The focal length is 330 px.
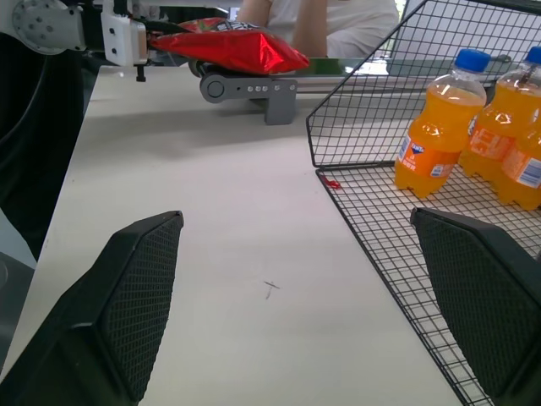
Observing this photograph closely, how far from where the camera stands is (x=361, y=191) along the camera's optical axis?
1.301 ft

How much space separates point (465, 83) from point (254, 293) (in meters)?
0.286

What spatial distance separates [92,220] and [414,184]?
346 millimetres

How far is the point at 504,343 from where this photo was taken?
0.064m

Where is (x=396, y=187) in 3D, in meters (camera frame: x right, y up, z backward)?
(0.159, 0.017, -0.411)

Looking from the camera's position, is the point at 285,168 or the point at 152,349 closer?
the point at 152,349

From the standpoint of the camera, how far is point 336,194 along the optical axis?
386mm

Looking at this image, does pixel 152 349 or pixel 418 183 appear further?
pixel 418 183

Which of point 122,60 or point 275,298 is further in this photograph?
point 122,60

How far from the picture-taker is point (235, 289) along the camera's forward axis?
27.1cm

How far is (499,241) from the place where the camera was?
71 millimetres

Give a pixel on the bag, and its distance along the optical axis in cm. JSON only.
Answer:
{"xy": [229, 51], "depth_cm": 41.9}

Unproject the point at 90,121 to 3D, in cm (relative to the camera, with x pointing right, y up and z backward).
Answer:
(-24.3, 11.1, -46.3)

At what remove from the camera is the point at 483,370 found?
0.070 m

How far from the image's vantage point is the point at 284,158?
1.433 ft

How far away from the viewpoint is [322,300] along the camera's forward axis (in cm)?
27.2

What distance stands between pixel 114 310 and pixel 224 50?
0.413m

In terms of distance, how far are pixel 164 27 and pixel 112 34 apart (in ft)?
0.245
